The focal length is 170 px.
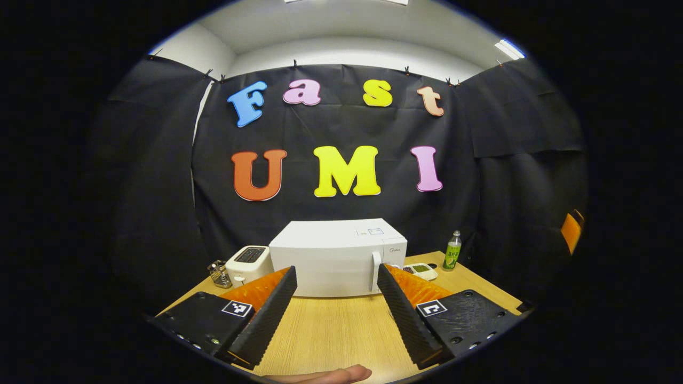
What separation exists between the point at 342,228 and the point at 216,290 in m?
0.57

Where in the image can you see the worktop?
[331,330]

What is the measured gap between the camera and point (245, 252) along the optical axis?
0.53 meters

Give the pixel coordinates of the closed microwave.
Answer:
[331,261]

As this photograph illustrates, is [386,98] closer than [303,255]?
No

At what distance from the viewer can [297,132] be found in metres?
0.83

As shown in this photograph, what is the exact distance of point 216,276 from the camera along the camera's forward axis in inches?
17.43

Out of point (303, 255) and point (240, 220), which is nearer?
point (303, 255)

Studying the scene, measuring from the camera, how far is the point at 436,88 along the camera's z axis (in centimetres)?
84.8

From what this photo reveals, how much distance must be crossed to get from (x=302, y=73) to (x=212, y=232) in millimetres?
1205

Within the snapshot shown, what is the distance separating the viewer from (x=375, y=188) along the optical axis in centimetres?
87.3

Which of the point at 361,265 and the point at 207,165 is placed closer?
the point at 361,265

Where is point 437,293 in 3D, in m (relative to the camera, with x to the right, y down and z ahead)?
(0.063, 0.073, 0.080)

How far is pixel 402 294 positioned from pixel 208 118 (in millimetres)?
1209

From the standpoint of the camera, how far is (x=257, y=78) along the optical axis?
751 millimetres

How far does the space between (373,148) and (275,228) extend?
702 millimetres

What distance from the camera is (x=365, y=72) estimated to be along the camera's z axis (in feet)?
2.73

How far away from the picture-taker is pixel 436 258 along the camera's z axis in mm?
693

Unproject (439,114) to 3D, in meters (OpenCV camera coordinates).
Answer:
(0.644, -0.582, 0.850)
